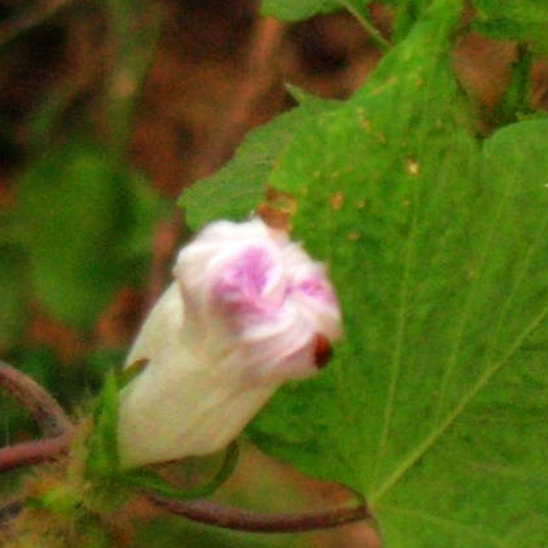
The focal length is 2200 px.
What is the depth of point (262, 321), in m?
0.163
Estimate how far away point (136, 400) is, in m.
0.175
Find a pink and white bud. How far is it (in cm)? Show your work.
Position in the image: (225, 340)
Endpoints: (123, 466), (300, 246)
Size in the image = sqrt((300 - 123)^2 + (466 - 246)^2) = 282 px
Real size ≈ 2.1 cm
Distance = focal length * real size / size in the image = 2200 * 2.1 / 282 = 16.4 cm
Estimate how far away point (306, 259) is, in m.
0.166
